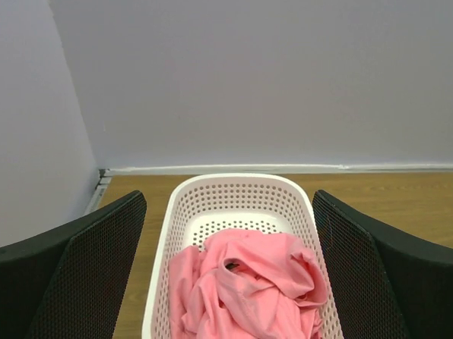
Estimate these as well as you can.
### In 3D, how far are the fingertips from the pink cloth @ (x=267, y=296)?
A) 14.0 cm
B) 29.1 cm
B

### How far is the basket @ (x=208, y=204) from my fingertips?
A) 105.5 cm
B) 67.5 cm
C) 43.2 cm
C

